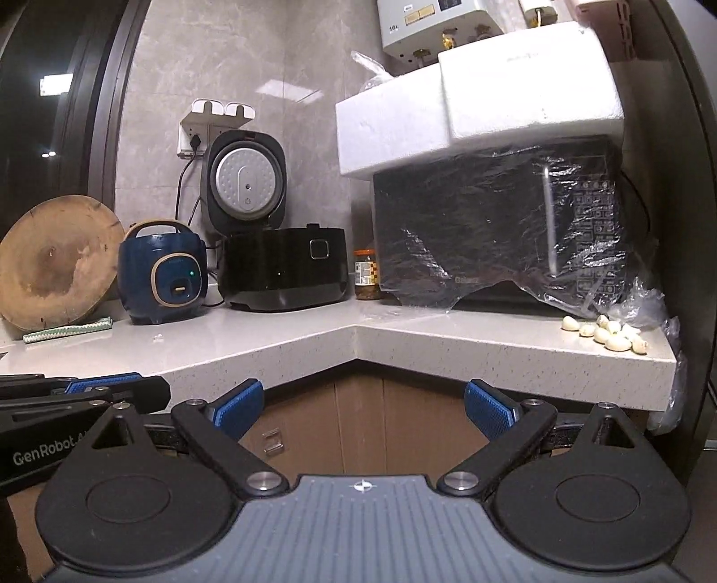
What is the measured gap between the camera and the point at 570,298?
0.412m

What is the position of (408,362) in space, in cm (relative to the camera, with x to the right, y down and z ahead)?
(6.1, 7.8, 42.9)

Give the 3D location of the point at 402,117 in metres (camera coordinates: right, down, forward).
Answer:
(0.072, -0.331, 0.530)

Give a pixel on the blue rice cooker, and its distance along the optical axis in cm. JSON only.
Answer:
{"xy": [164, 278], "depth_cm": 57.9}

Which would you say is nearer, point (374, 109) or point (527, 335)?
point (527, 335)

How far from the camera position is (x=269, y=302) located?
2.169ft

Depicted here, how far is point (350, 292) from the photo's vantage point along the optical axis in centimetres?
86.6

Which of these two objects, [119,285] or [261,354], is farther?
[119,285]

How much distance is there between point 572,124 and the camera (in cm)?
33.3

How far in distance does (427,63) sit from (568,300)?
892 millimetres

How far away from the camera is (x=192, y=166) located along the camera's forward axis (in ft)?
2.691

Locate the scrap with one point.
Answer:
[158,337]

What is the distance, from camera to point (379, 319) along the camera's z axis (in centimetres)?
53.2

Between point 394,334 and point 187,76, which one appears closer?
point 394,334

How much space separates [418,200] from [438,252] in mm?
101

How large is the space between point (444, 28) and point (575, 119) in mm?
637

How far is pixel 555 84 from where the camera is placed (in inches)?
12.83

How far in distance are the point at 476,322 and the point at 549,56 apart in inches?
16.22

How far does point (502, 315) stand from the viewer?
483 millimetres

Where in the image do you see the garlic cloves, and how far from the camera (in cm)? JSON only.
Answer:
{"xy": [604, 335], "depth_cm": 29.8}
